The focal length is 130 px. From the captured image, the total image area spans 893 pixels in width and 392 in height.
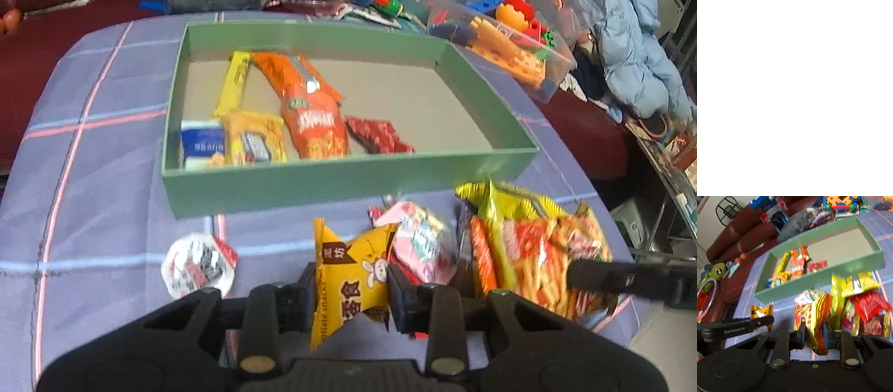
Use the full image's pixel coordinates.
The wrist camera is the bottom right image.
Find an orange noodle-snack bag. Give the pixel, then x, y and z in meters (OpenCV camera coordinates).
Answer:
(818, 318), at (0.024, 0.026, 0.129)

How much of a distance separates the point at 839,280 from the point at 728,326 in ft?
0.67

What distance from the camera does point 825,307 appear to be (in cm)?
13.4

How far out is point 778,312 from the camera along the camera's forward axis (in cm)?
37.1

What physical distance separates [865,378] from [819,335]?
0.08 metres

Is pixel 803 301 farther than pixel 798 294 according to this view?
No

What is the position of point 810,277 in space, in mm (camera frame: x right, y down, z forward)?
(37, -41, 304)

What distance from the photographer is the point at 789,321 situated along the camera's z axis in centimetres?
32.8

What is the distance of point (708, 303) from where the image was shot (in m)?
1.11

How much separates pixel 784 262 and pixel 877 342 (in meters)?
0.45

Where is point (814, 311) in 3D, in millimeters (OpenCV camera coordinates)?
(21, 18, 131)

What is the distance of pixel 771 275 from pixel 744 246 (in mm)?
1088

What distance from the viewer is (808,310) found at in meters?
0.14

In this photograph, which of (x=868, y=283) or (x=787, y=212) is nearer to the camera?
(x=868, y=283)

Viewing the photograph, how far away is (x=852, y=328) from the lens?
21.9cm

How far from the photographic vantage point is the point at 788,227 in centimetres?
65.5

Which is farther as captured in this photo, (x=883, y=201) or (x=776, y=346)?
(x=883, y=201)

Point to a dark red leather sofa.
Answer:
[745,224]

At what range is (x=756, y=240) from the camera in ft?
3.96
